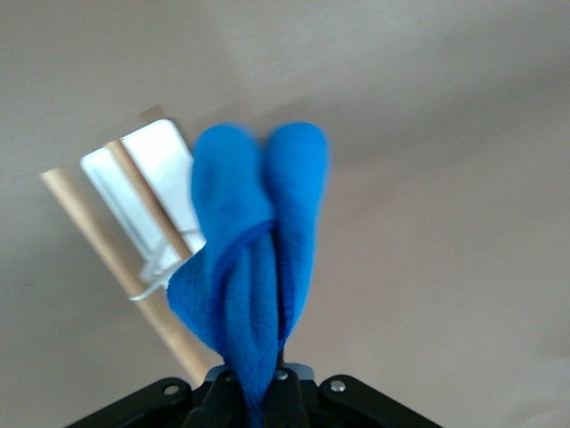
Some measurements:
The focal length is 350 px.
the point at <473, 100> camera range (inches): 16.2
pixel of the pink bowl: not in frame
